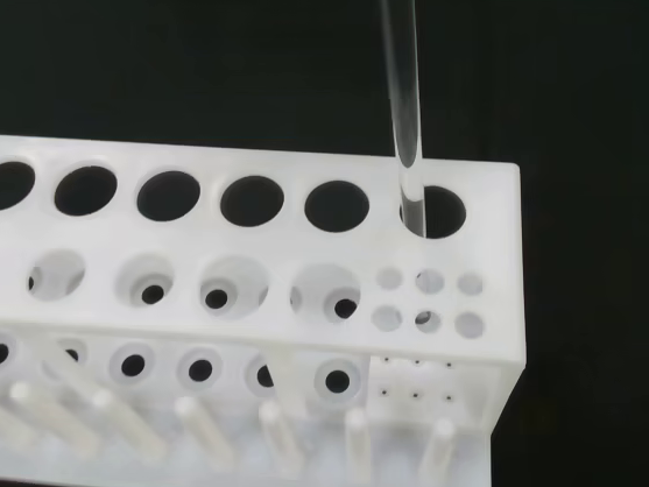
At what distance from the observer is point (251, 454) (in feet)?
0.910

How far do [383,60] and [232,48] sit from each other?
0.274ft

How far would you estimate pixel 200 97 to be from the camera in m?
0.375

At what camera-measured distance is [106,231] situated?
0.767 feet

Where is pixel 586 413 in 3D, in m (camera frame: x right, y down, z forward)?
(0.103, 0.067, 0.281)

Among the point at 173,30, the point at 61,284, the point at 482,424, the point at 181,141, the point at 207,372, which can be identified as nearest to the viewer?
the point at 61,284

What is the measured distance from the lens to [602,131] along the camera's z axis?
34.8 centimetres

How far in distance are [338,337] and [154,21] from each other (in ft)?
0.880

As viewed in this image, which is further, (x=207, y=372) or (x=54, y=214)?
(x=207, y=372)

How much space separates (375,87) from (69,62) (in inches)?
6.65

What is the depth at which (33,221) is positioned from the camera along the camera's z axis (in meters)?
0.237

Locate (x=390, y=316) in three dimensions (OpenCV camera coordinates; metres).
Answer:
(0.020, 0.022, 0.213)

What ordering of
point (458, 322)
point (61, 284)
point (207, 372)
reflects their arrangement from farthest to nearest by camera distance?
point (207, 372)
point (61, 284)
point (458, 322)

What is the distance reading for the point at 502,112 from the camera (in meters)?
0.358

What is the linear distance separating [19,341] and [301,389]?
123 millimetres

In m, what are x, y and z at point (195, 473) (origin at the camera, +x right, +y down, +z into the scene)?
(-0.049, 0.088, 0.276)

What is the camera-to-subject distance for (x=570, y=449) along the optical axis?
27.5 cm

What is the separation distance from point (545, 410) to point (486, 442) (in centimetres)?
3.0

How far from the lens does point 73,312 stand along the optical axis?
220 millimetres

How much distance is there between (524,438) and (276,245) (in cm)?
13.0

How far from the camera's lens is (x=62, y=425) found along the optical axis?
0.844 ft

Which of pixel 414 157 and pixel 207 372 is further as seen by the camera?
pixel 207 372
